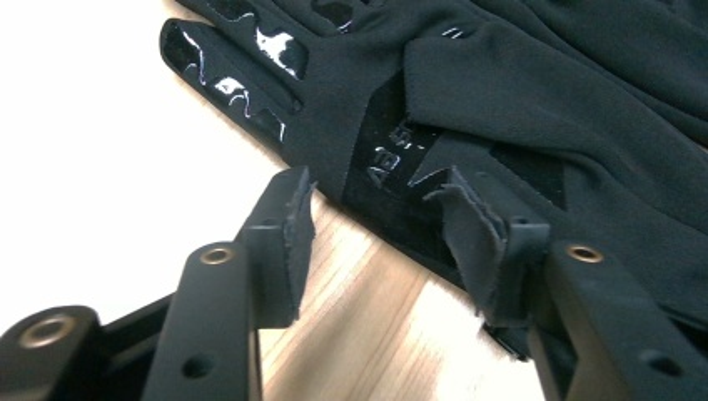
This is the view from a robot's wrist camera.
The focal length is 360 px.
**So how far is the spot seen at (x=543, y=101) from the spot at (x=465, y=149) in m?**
0.04

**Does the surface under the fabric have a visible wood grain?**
Yes, it does.

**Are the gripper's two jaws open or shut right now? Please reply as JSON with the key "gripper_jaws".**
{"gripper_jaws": "open"}

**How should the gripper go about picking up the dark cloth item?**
Pinch a fold and lift gently.

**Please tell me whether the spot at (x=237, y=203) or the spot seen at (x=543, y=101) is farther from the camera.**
spot seen at (x=543, y=101)

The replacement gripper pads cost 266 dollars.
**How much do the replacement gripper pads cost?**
The replacement gripper pads cost 266 dollars.

